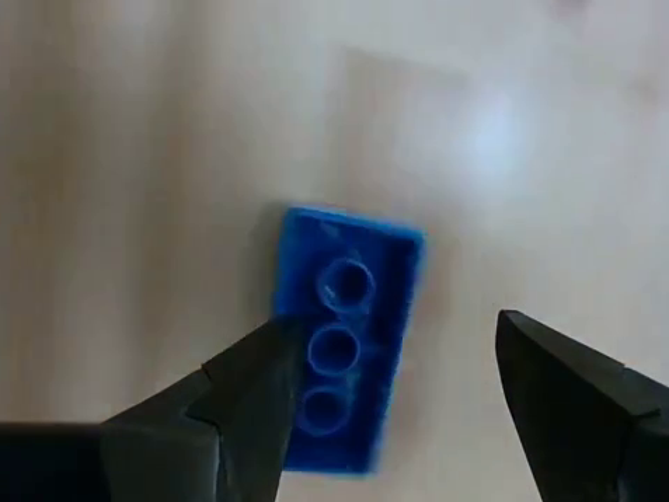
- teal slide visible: no
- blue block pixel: 342,334
